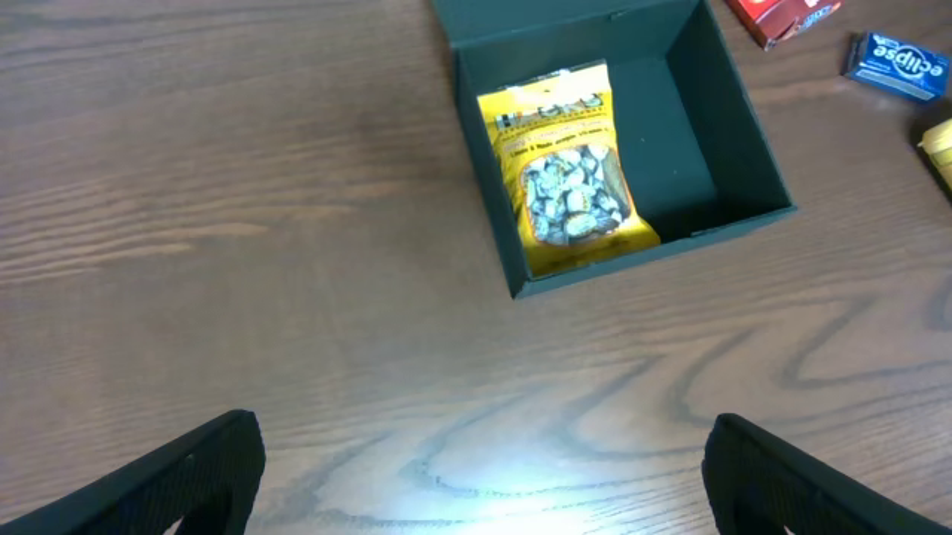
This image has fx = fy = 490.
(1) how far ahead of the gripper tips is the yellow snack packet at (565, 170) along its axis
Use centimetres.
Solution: Around 30.4 centimetres.
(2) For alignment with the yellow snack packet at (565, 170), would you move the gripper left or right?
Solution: Right.
